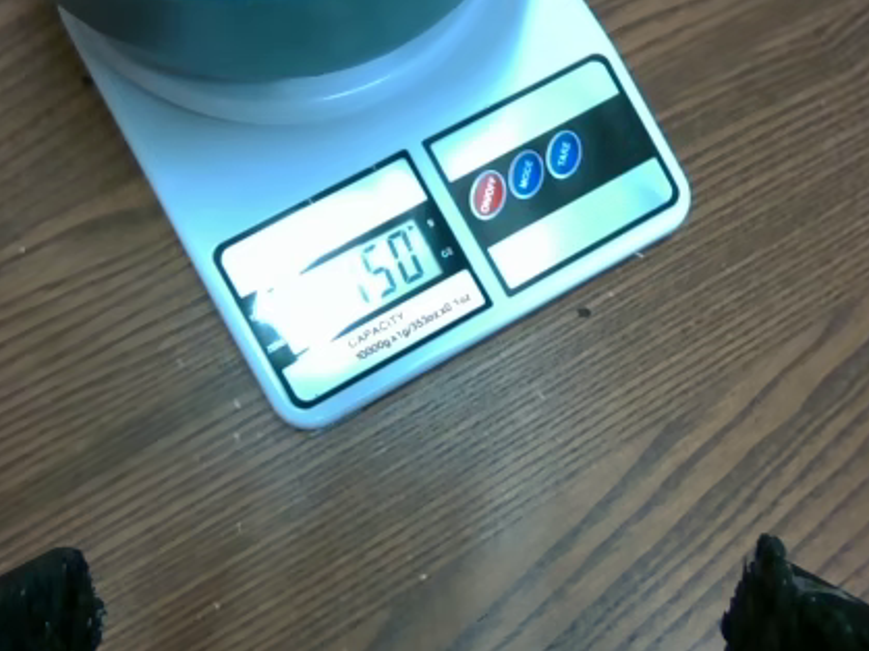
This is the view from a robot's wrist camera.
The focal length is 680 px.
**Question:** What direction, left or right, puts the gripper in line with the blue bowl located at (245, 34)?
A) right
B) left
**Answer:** B) left

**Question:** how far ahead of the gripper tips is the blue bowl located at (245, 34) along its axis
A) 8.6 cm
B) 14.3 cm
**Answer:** A) 8.6 cm

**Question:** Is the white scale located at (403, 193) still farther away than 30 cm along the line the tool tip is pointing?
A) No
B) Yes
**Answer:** A) No

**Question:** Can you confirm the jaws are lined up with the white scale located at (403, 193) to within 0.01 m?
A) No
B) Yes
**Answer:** A) No

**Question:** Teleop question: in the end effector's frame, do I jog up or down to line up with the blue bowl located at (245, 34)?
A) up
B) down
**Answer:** A) up

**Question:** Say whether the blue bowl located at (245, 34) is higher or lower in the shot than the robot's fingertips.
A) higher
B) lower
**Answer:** A) higher

